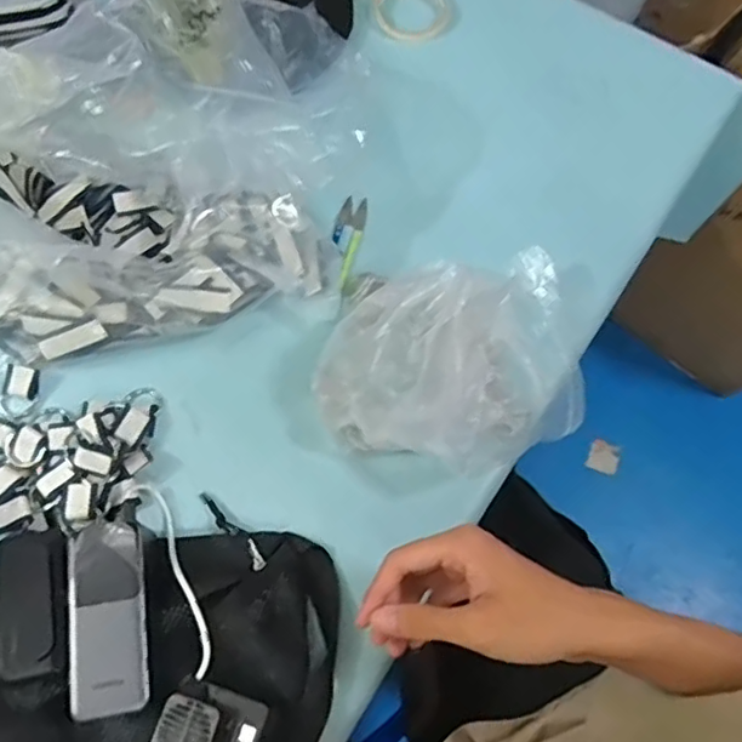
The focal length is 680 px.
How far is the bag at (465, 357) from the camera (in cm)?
54.5
